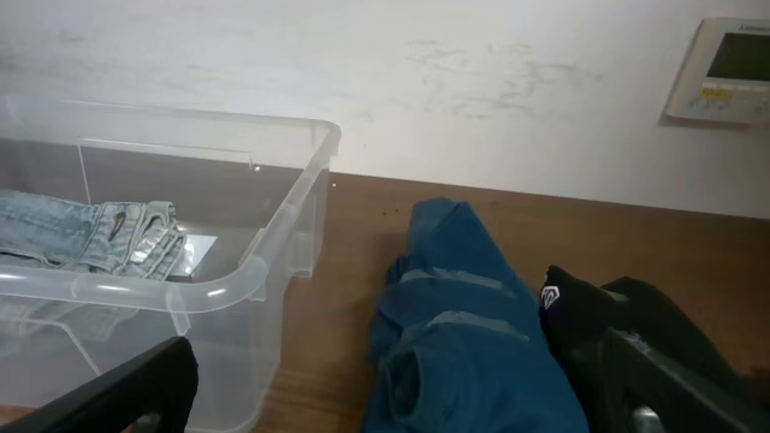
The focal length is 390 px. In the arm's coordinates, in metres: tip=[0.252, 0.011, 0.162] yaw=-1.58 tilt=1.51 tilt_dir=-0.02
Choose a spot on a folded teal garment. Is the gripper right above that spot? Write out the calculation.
Folded teal garment: pixel (469, 337)
Spot straight below the gripper: below the image
Gap right in the image ≈ 0.059 m
Gap up in the image ≈ 0.104 m
Image right, in the arm's axes = (cos(yaw), sin(yaw)) = (cos(-1.58), sin(-1.58)) = (-0.009, -1.000)
Image up, in the arm's axes = (-sin(yaw), cos(yaw)) = (1.000, -0.009)
Move = gap right × image right + gap up × image up = 0.059 × (-0.009, -1.000) + 0.104 × (1.000, -0.009) = (0.103, -0.060) m
Goal = tip + move = (0.252, 0.011) + (0.103, -0.060) = (0.355, -0.049) m
Length of the move = √(0.103² + (-0.060)²) = 0.119 m
Lined up (within 0.02 m)? 0.119 ≥ 0.02, so no
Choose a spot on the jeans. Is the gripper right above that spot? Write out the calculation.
Jeans: pixel (98, 235)
Spot straight below the gripper: below the image
Gap right in the image ≈ -0.243 m
Gap up in the image ≈ 0.224 m
Image right, in the arm's axes = (cos(yaw), sin(yaw)) = (cos(-1.58), sin(-1.58)) = (-0.009, -1.000)
Image up, in the arm's axes = (-sin(yaw), cos(yaw)) = (1.000, -0.009)
Move = gap right × image right + gap up × image up = -0.243 × (-0.009, -1.000) + 0.224 × (1.000, -0.009) = (0.226, 0.241) m
Goal = tip + move = (0.252, 0.011) + (0.226, 0.241) = (0.478, 0.252) m
Length of the move = √(0.226² + 0.241²) = 0.330 m
Lined up (within 0.02 m)? 0.330 ≥ 0.02, so no
